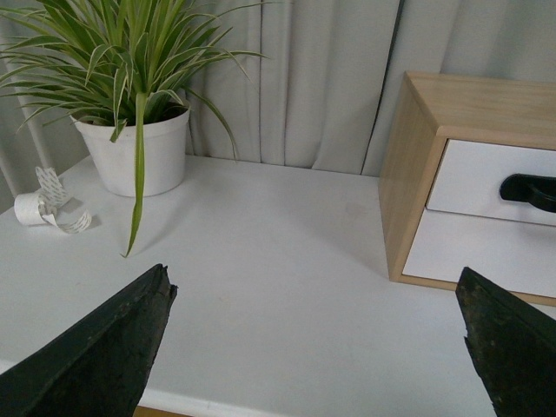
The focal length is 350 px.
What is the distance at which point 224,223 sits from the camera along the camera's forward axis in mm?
540

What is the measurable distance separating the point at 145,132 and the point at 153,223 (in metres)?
0.136

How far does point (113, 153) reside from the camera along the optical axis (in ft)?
1.711

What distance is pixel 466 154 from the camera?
0.338 m

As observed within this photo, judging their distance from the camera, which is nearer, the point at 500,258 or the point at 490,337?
the point at 490,337

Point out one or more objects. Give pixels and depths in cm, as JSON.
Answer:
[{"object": "drawer", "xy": [473, 178], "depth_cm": 34.8}, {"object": "curled tape strip", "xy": [48, 204], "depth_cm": 51.9}]

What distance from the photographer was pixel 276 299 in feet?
1.374

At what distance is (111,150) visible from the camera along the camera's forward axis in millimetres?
519

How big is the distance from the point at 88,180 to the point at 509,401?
2.223 ft

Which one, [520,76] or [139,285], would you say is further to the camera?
[520,76]

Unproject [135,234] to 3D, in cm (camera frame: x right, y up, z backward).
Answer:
(-18.9, -2.7, -45.7)

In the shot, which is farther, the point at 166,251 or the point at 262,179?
the point at 262,179

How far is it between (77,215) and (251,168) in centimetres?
31.9

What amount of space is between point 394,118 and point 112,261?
48.5 cm

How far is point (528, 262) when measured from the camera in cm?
39.0

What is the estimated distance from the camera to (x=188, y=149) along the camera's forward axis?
738 mm

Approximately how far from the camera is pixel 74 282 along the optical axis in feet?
1.384

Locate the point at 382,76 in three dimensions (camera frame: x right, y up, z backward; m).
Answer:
(0.172, 0.224, -0.565)
